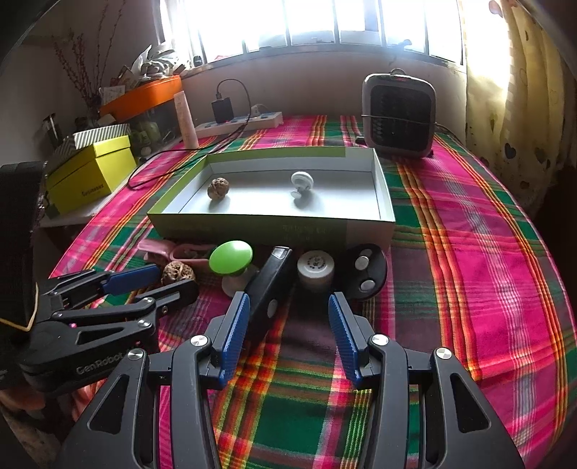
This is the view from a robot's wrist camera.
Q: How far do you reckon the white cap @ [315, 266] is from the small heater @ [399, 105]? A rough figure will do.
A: About 27 cm.
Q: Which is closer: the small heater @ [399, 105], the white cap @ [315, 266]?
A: The white cap is closer.
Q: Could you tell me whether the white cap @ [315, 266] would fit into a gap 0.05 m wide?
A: yes
